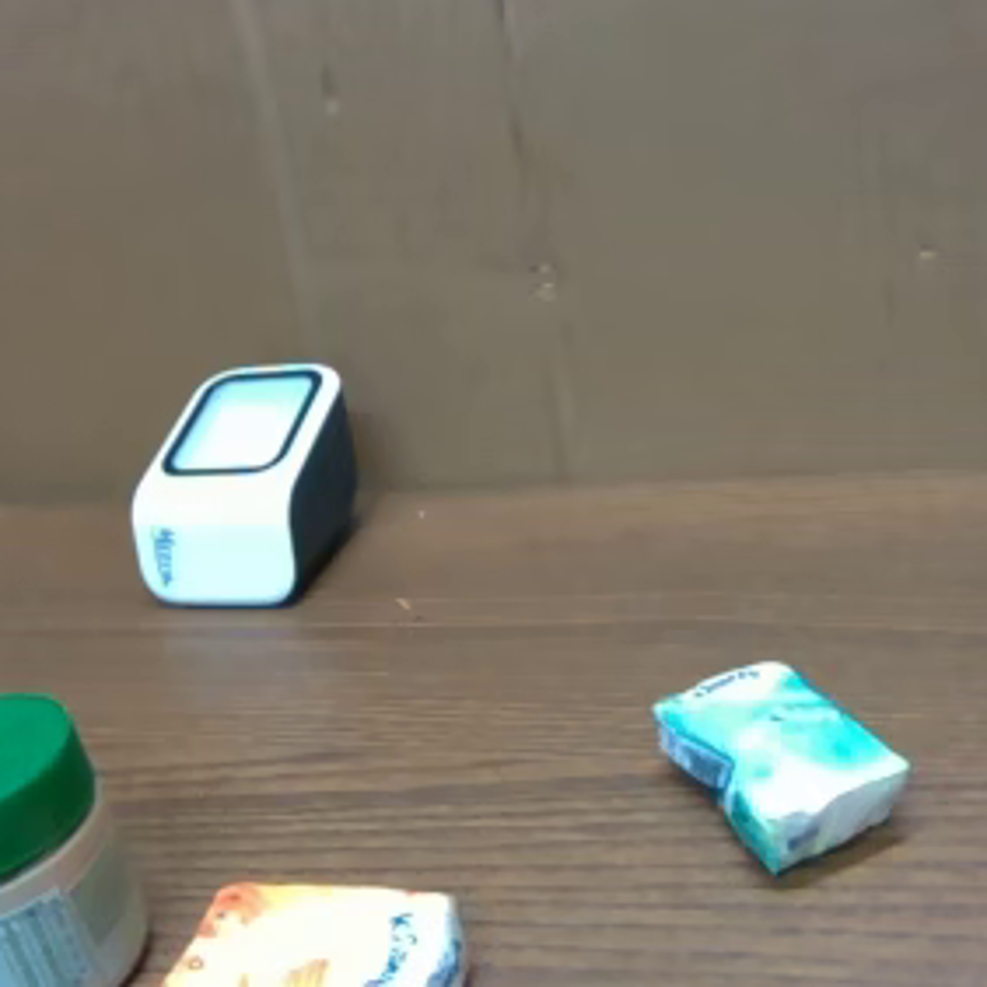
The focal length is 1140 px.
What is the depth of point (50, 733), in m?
0.332
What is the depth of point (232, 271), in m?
0.666
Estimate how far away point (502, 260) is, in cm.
61.6
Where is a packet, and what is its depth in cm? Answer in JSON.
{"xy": [799, 771], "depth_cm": 34.6}
